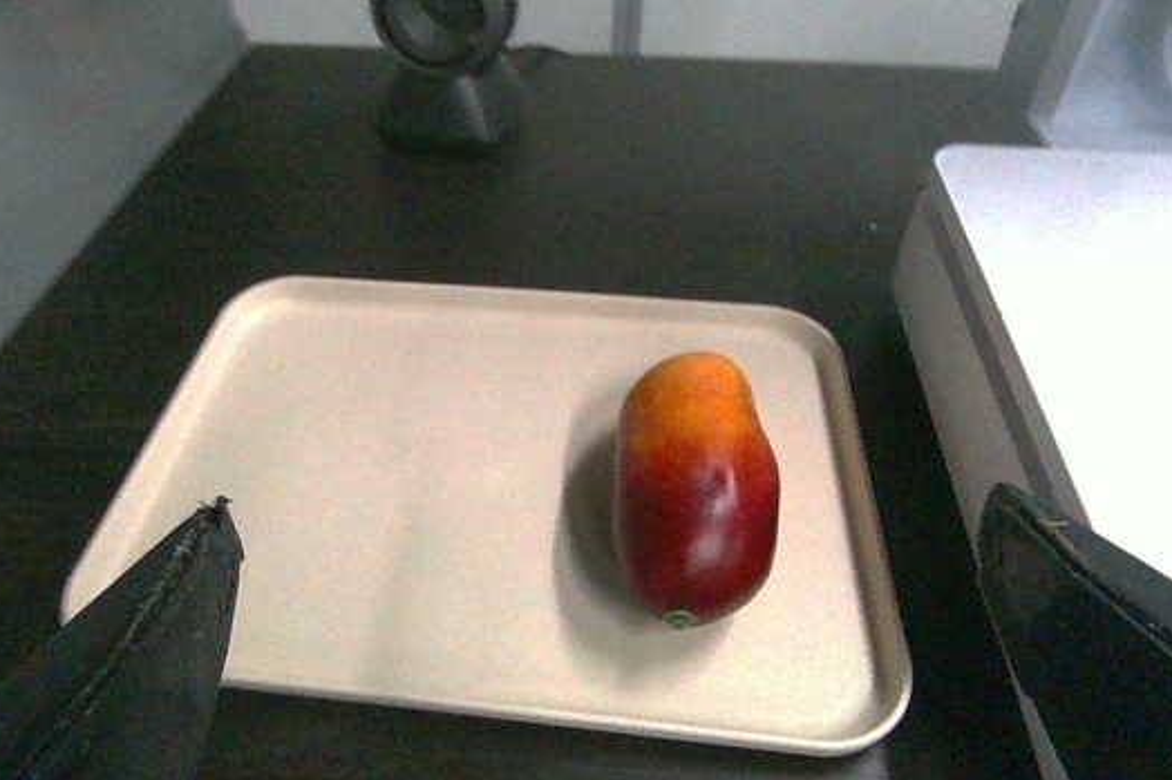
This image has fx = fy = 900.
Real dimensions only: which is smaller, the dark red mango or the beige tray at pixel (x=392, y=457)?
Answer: The dark red mango.
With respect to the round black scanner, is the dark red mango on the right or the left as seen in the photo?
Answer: Right.
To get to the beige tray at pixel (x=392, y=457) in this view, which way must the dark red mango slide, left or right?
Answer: Left.
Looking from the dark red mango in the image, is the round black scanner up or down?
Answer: Up.
